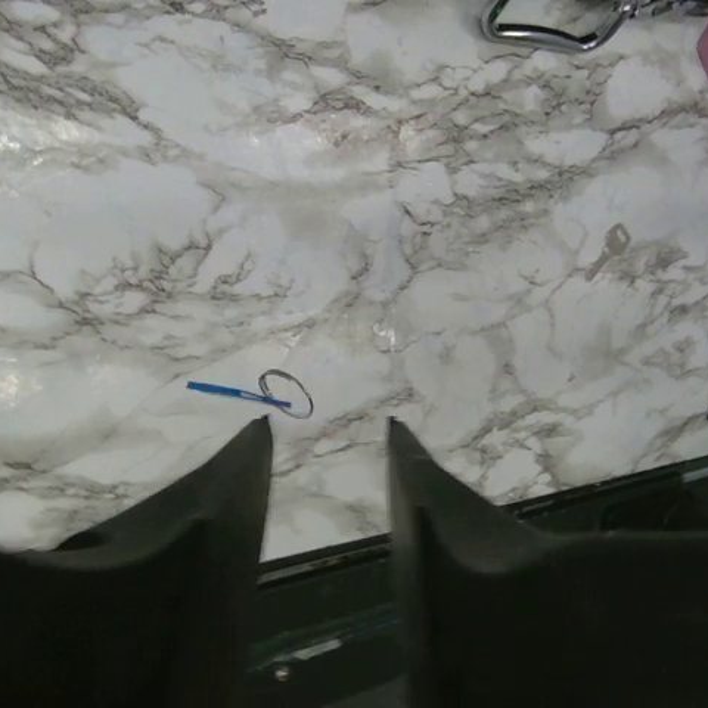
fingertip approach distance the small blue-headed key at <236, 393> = 0.141 meters
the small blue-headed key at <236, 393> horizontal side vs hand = left
